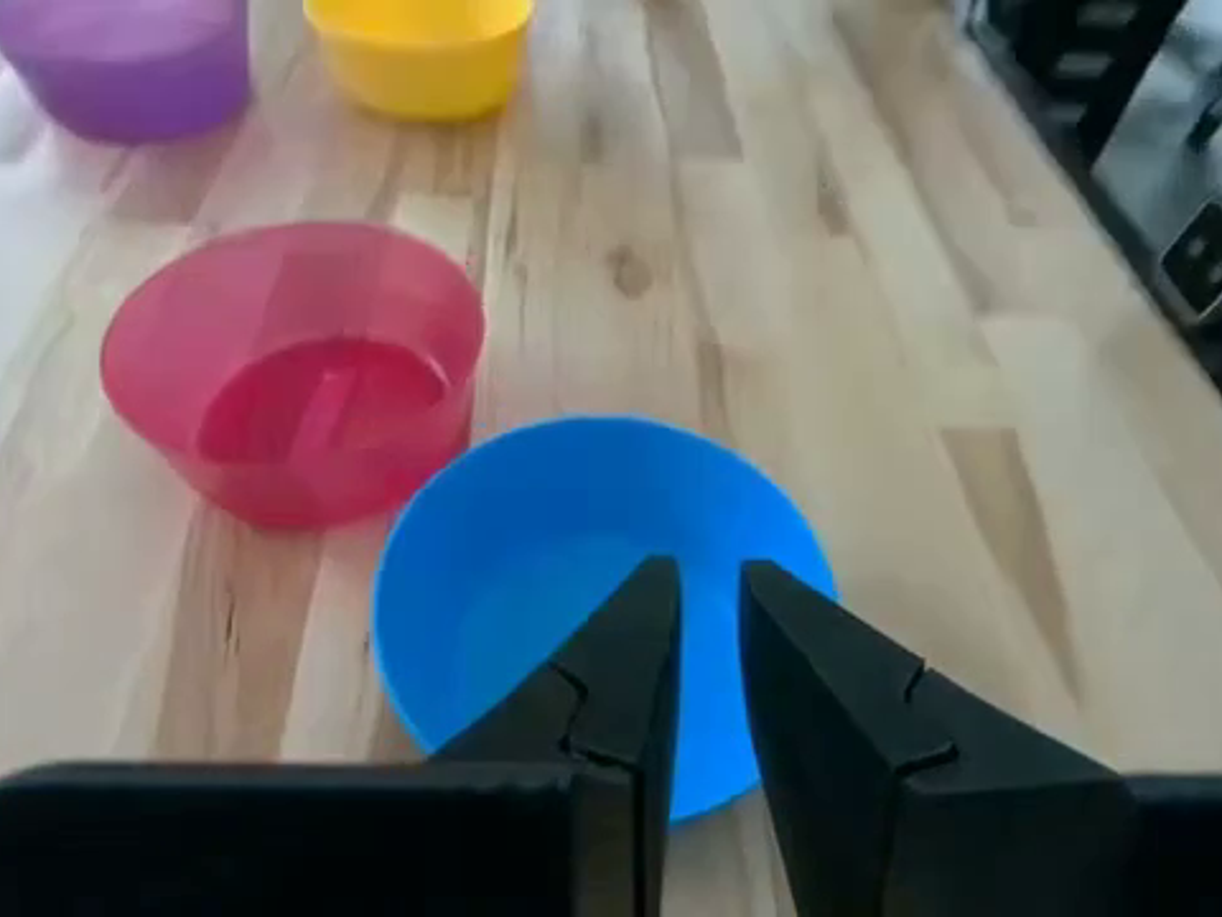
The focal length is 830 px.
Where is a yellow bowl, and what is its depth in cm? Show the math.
Location: (421, 54)
Edge pixels: (327, 59), (520, 59)
Size in the image = 520 − 327 = 193 px
Real size ≈ 9.9 cm
Distance from the camera = focal length × real size ÷ size in the image = 830 × 9.9 ÷ 193 = 42.6 cm
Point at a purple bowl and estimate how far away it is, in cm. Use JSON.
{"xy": [133, 64], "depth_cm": 37.5}
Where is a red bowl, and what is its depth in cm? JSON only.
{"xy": [291, 347], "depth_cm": 32.4}
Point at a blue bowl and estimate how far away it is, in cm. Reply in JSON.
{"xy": [581, 495], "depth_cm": 26.1}
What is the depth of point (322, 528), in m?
0.274
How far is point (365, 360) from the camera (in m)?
0.323
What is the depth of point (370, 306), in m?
0.329
